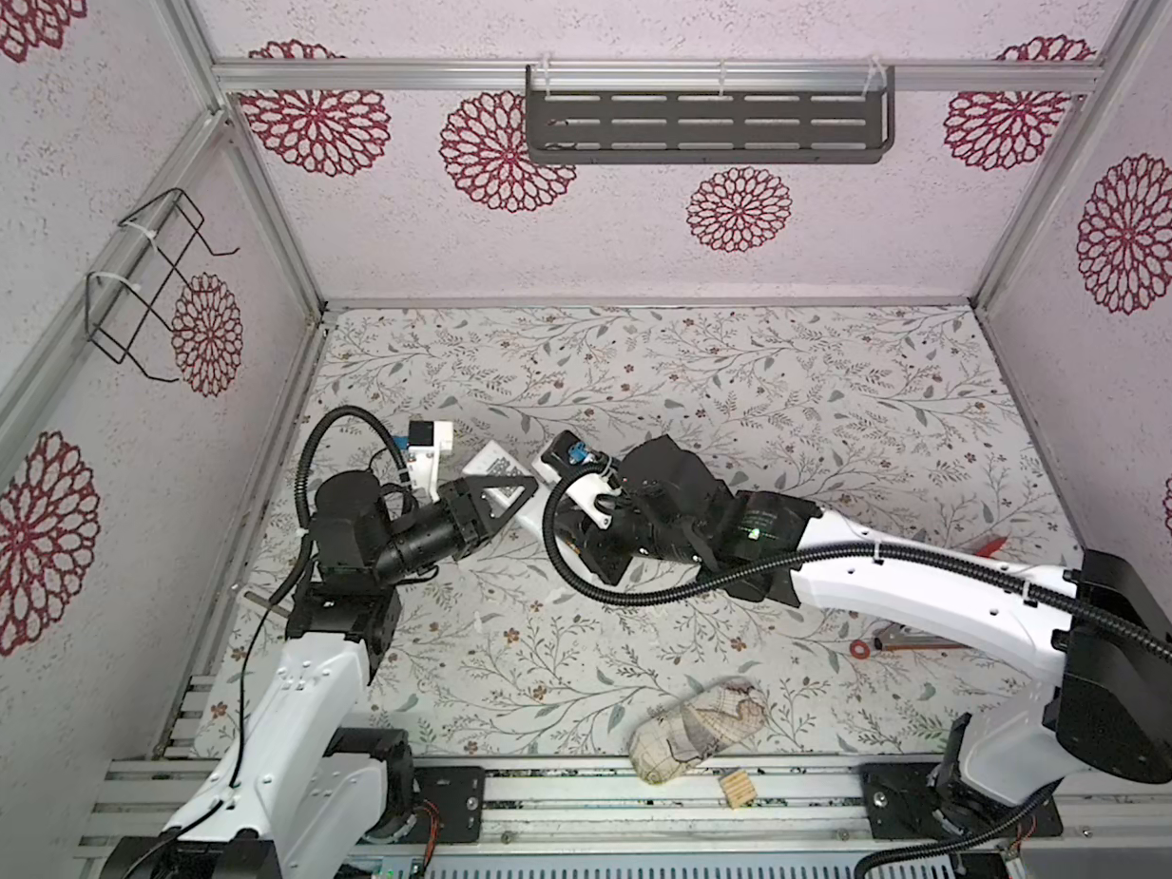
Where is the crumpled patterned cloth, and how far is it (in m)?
(712, 718), 0.777 m
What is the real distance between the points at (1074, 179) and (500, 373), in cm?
91.5
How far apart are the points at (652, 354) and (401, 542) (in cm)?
59.1
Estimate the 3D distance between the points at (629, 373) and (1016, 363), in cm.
66.4
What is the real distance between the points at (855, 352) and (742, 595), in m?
0.716
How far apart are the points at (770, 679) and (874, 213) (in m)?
0.737
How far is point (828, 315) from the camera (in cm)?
123.4
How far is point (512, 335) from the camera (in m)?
1.192
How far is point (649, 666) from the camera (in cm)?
85.1
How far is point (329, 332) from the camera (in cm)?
122.6
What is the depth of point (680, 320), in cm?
121.4
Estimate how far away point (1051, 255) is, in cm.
110.0
